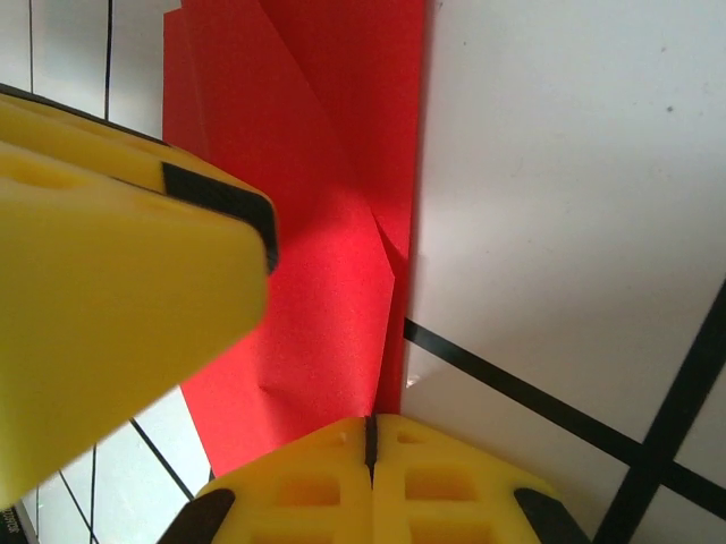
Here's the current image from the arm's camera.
Query: Where does the thin red creased paper sheet seen at [293, 93] sit relative to the end effector, in its frame, along all three axes in mm?
Result: Left 17 mm / up 65 mm / forward 38 mm.
